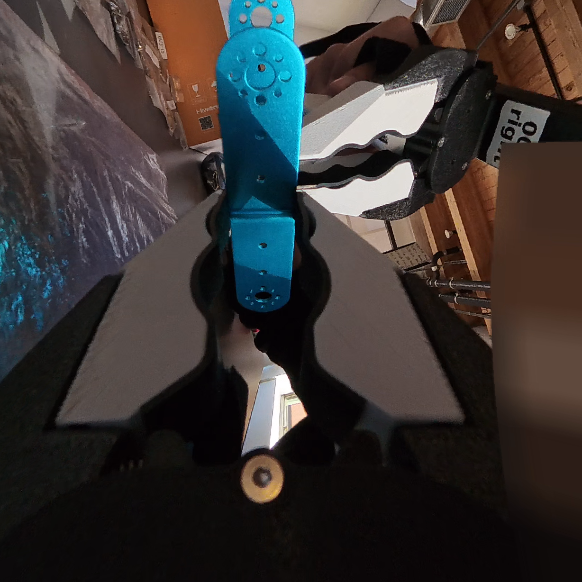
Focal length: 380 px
Euclidean distance the surface at column 547, row 62 to the surface at column 534, row 15:
44.9 centimeters.
the surface at column 364, row 118 depth:
15.9 centimeters.
less depth (the surface at column 409, row 118 vs the surface at column 534, row 15):
The surface at column 409, row 118.
viewer distance to the surface at column 264, row 260:
15.8 centimeters.
farther from viewpoint the surface at column 547, row 62 vs the surface at column 471, row 184:
The surface at column 471, row 184.
the surface at column 40, row 262 depth:
13.4 centimeters.
3D distance between the surface at column 40, row 262 and the surface at column 364, row 118:
14.2 centimeters.
the surface at column 409, row 118 distance from the surface at column 471, row 184:
505.8 centimeters.
